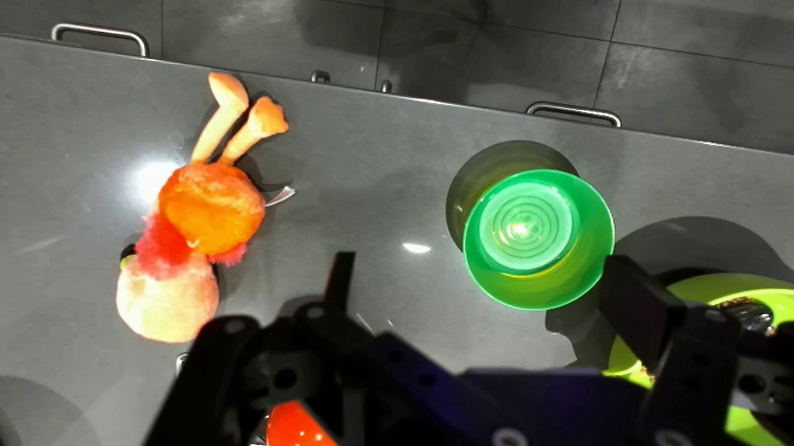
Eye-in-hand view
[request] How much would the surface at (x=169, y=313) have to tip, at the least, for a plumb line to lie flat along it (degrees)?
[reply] 69 degrees
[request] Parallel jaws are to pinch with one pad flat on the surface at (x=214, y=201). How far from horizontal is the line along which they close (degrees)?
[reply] 63 degrees
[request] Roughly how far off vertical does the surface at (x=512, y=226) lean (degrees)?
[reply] 87 degrees
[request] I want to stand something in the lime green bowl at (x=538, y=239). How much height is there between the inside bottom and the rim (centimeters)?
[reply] 4.0 cm
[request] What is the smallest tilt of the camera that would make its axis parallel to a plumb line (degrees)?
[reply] 16 degrees
